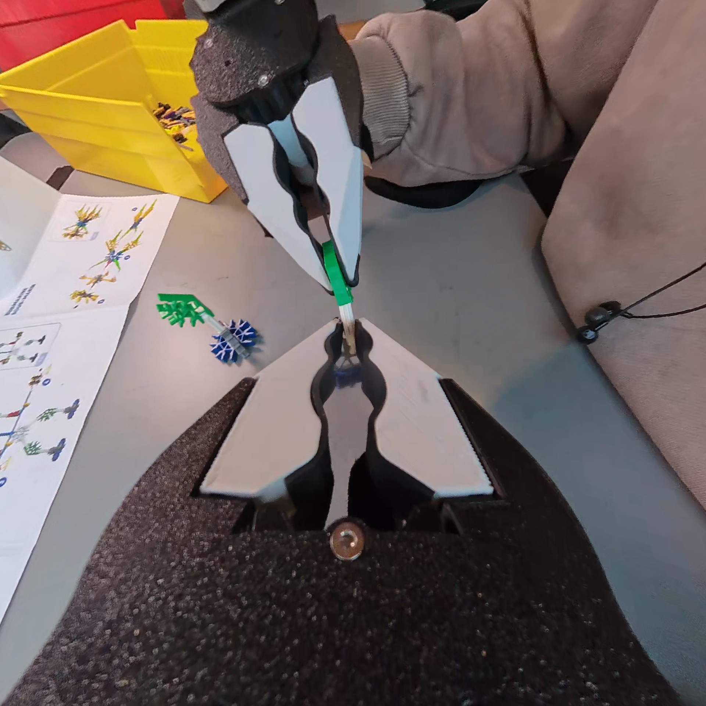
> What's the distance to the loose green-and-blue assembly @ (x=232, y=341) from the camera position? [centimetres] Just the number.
23.0
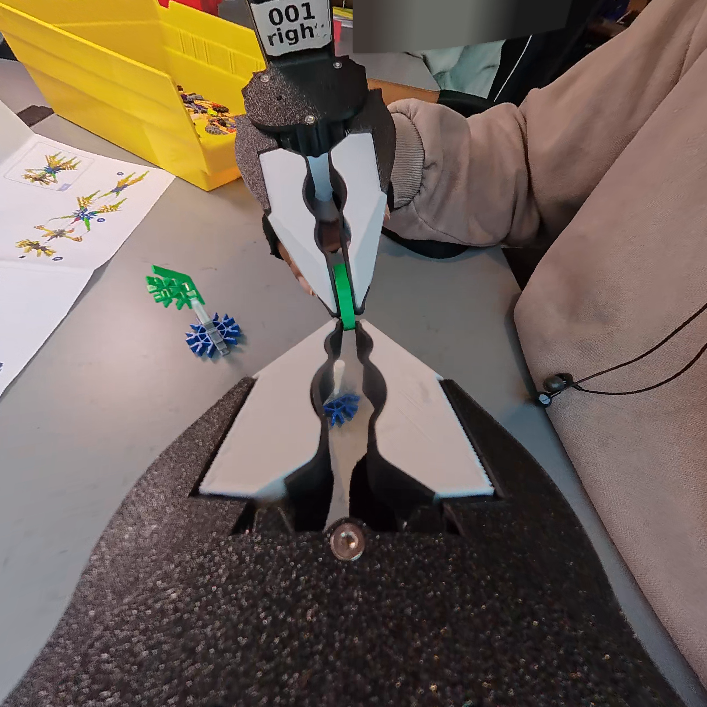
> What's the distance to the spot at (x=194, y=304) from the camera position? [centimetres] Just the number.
19.1
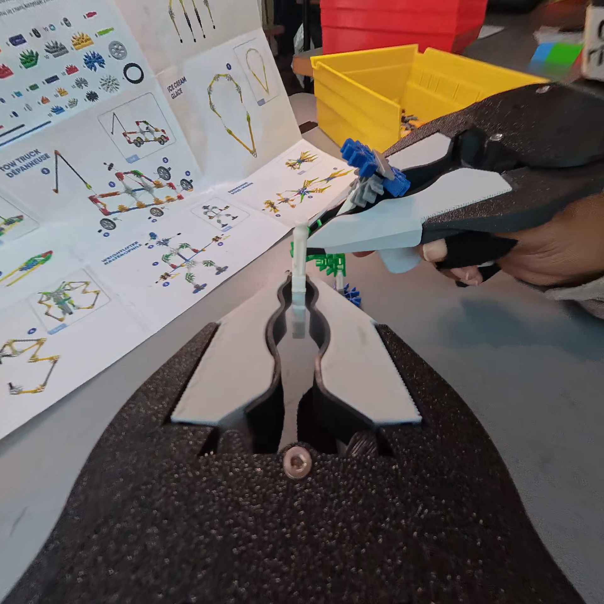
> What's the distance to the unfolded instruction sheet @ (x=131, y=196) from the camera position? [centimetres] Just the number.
32.4
